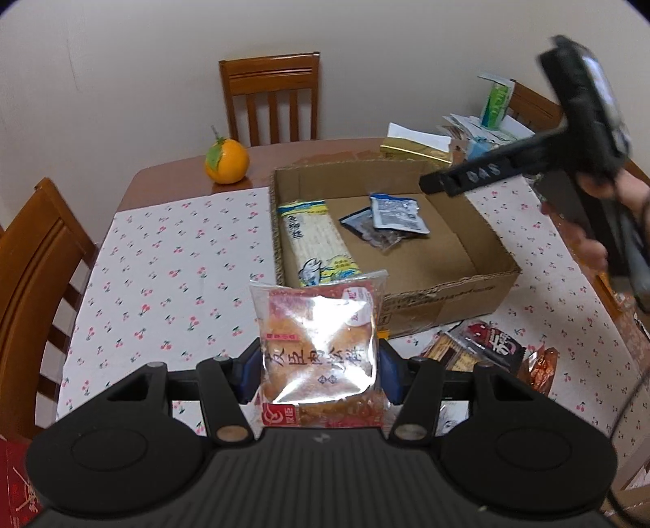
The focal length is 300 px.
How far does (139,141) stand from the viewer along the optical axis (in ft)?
3.495

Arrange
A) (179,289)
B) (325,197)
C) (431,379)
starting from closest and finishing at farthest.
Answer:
(431,379) → (179,289) → (325,197)

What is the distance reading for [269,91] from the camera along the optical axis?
1.004m

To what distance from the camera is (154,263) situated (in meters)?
0.377

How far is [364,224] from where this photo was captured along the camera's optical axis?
39.0 centimetres

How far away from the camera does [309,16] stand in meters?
0.853

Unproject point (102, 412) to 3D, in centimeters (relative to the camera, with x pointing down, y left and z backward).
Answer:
(3.6, 5.6, -5.6)

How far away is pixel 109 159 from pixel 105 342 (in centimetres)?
122.3

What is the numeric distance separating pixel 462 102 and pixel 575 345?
4.544ft

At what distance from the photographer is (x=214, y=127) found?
1130 mm

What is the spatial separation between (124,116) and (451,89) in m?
1.498

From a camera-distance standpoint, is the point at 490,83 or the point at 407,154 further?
the point at 490,83

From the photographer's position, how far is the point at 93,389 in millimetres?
249

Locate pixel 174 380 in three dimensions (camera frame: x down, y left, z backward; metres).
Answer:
(0.036, 0.048, -0.087)

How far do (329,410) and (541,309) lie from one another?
366 mm

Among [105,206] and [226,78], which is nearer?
[226,78]

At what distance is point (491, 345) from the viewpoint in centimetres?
27.2

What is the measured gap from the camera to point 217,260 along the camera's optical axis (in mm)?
380

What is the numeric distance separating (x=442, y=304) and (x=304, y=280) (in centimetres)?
14.3

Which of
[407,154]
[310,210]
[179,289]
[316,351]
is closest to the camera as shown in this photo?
[316,351]

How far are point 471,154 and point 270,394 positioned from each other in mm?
601

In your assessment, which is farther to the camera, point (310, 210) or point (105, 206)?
point (105, 206)

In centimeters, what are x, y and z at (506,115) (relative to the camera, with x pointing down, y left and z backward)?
(-79.0, -93.0, -115.8)
